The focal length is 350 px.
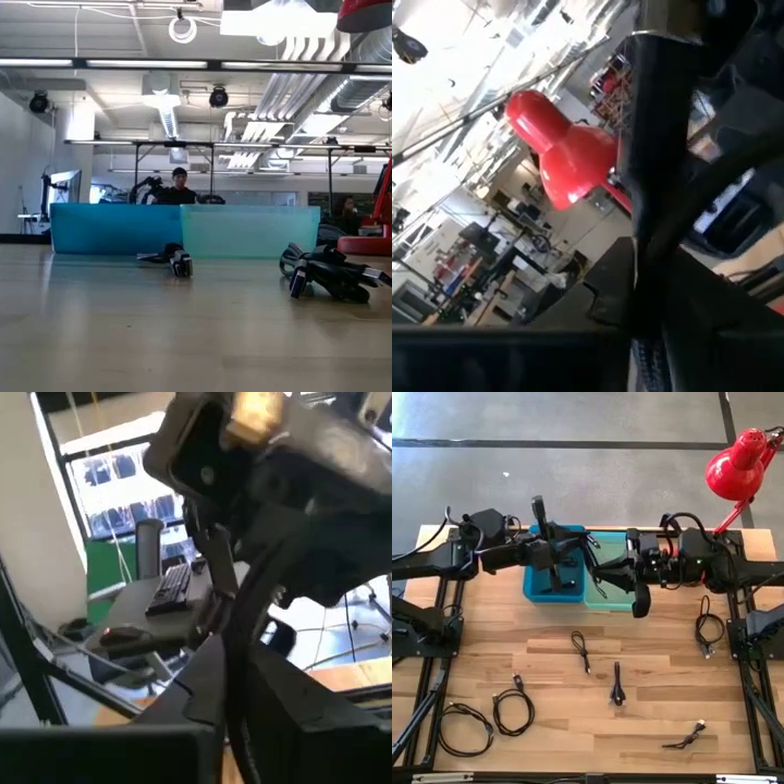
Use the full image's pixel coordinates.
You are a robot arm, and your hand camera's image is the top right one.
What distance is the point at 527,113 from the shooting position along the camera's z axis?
1.322ft

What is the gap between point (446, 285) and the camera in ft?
13.63

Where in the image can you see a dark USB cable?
(653, 164)

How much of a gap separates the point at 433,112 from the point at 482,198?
128.7 cm

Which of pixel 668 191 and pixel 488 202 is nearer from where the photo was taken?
pixel 668 191

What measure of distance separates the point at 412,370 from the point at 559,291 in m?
4.01

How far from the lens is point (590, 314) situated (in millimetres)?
62

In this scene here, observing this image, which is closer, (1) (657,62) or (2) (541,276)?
(1) (657,62)

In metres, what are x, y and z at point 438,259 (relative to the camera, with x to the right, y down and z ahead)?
(-1.816, 0.778, 4.437)

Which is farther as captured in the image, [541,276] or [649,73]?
[541,276]

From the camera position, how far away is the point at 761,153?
0.263 feet

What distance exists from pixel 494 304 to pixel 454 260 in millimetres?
995

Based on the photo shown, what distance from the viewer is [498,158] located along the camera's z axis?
540.9 centimetres

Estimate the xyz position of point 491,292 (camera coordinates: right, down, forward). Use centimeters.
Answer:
(-104.0, 104.9, 391.3)

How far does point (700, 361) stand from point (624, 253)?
3.3 centimetres

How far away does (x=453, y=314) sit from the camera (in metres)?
3.84

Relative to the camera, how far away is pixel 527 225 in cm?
506.8

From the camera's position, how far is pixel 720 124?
0.15 metres
